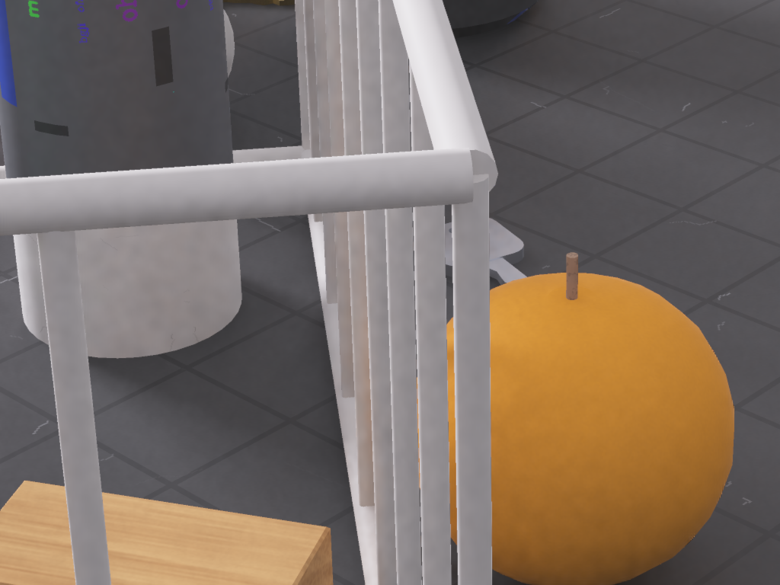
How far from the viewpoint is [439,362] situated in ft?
1.156

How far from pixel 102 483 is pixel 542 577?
121 millimetres

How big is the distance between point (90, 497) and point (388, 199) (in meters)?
0.056

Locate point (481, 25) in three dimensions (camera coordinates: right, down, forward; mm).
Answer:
(31, -91, 801)

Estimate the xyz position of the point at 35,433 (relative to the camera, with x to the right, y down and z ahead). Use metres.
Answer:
(-0.088, 0.035, 0.586)

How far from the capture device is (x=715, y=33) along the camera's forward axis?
2.632 feet

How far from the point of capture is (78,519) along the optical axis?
30.1cm

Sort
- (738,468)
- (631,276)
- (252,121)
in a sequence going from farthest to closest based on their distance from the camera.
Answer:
(252,121) > (631,276) > (738,468)

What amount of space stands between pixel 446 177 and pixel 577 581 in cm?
23.5

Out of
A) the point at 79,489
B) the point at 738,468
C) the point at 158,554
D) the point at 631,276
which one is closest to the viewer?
the point at 79,489

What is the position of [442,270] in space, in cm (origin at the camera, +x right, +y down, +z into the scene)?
(0.8, -0.3, 34.6)

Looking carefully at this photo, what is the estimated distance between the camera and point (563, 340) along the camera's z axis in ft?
1.610

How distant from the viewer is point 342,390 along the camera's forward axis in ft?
1.911

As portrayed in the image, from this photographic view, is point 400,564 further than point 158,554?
No

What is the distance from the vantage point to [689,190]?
0.696 m

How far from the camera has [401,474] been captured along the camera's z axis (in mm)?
420

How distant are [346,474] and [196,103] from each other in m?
0.104

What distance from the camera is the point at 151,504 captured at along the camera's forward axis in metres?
0.499

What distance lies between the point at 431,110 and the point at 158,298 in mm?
321

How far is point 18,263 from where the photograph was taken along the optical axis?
626 mm

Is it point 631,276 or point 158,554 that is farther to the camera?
point 631,276

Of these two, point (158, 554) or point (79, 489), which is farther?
point (158, 554)
